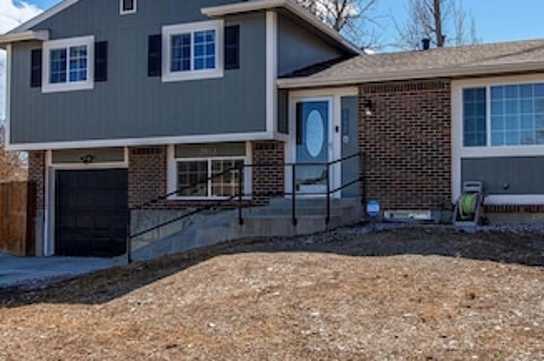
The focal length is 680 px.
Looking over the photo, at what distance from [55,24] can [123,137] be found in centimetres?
336

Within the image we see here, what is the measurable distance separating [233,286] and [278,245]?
299 cm

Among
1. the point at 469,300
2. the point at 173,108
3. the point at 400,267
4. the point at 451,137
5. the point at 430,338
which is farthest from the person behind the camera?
the point at 173,108

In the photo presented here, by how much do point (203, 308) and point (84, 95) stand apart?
10.3 meters

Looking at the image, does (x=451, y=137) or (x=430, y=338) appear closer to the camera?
(x=430, y=338)

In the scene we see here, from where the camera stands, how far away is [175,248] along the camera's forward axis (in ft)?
42.9

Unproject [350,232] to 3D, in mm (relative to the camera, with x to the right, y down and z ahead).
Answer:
(1295, 845, 11164)

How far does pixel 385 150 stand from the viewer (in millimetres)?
12559

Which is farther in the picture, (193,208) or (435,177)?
(193,208)

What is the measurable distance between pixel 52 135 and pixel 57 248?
8.94 feet

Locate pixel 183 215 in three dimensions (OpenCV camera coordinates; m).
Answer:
(-1.74, 0.68, 14.01)

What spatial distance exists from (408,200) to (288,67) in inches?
149

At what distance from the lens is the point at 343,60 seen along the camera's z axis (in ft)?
51.0

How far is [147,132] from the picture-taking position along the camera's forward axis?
14630 mm

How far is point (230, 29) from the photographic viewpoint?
1373 cm

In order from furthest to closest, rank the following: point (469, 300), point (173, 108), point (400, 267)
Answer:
1. point (173, 108)
2. point (400, 267)
3. point (469, 300)

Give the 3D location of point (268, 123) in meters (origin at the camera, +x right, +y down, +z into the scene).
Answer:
(-0.05, -1.10, 13.20)

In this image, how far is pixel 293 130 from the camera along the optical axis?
13.8 meters

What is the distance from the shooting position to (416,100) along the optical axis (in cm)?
1228

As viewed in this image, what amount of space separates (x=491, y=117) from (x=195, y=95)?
5995 mm

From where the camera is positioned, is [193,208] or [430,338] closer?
[430,338]

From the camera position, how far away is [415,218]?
12178 mm

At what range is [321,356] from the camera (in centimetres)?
484
